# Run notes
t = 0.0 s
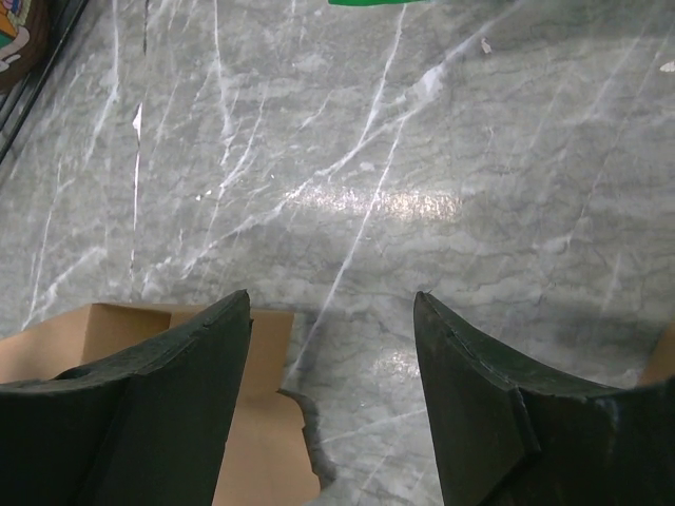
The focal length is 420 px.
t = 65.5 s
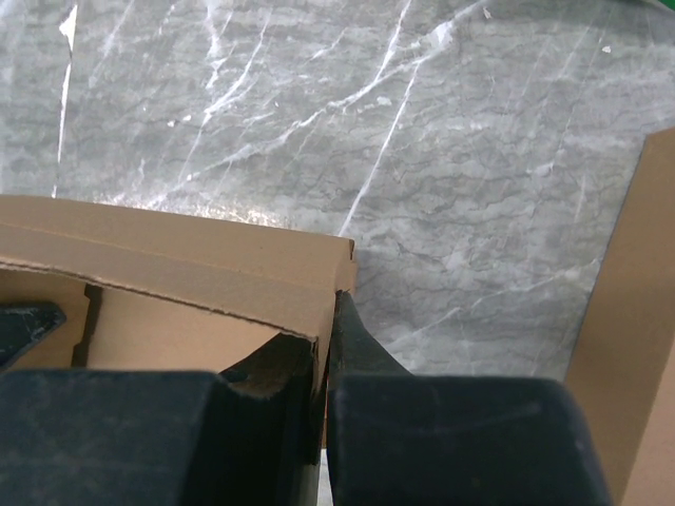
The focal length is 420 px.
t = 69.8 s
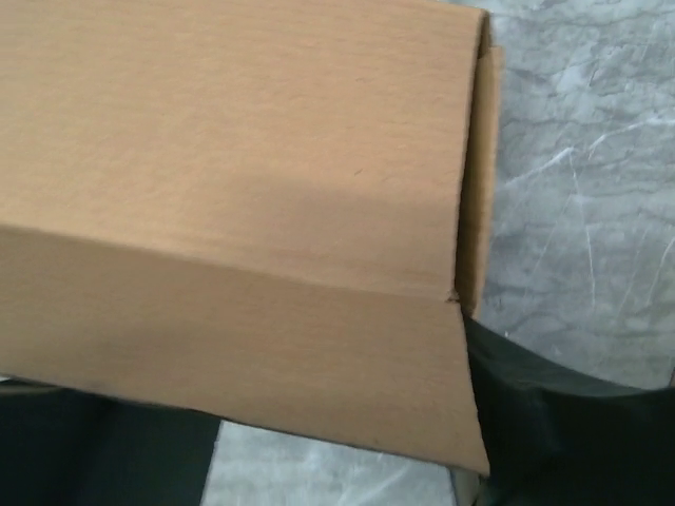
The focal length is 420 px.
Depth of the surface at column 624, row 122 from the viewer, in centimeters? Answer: 17.3 cm
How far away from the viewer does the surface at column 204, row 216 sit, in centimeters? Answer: 13.5 cm
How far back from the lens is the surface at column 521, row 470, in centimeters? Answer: 6.6 cm
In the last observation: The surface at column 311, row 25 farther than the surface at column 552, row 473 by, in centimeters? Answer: 10.7 cm
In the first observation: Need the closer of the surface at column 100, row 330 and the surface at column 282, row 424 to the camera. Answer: the surface at column 100, row 330
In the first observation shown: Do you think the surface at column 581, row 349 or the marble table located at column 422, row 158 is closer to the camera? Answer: the surface at column 581, row 349
